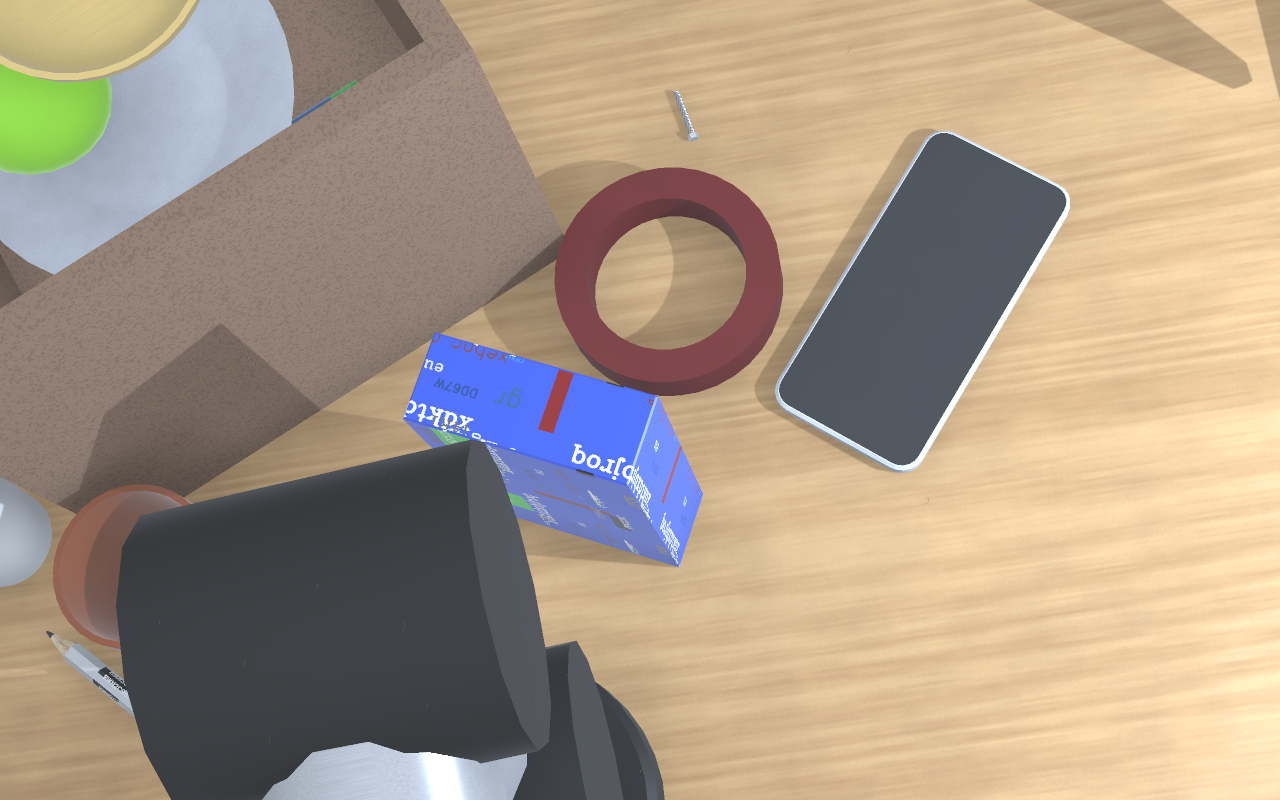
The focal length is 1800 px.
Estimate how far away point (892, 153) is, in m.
0.880
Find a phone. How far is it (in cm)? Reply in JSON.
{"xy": [922, 300], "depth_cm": 84.9}
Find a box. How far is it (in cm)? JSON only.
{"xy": [563, 445], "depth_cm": 68.2}
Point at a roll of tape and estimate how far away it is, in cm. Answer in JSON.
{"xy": [637, 209], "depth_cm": 86.9}
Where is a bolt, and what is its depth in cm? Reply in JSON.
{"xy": [686, 118], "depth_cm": 89.5}
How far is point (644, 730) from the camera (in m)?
0.821
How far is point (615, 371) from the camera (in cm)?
84.3
